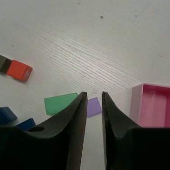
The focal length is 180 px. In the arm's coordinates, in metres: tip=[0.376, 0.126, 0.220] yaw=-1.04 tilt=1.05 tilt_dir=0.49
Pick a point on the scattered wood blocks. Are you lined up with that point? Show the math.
Scattered wood blocks: at (61, 103)
Going straight down, the gripper lands at: (92, 101)
Gap right in the image ≈ -0.055 m
Gap up in the image ≈ -0.003 m
Image right, in the arm's axes = (cos(yaw), sin(yaw)) = (cos(-1.04), sin(-1.04)) = (0.506, -0.862)
Image up, in the arm's axes = (-sin(yaw), cos(yaw)) = (0.862, 0.506)
Move = gap right · image right + gap up · image up = -0.055 · (0.506, -0.862) + (-0.003) · (0.862, 0.506) = (-0.030, 0.046) m
Target = tip + move = (0.376, 0.126) + (-0.030, 0.046) = (0.346, 0.172) m
Distance to move = √((-0.030)² + 0.046²) = 0.055 m
Lined up (within 0.02 m)? 0.055 ≥ 0.02, so no
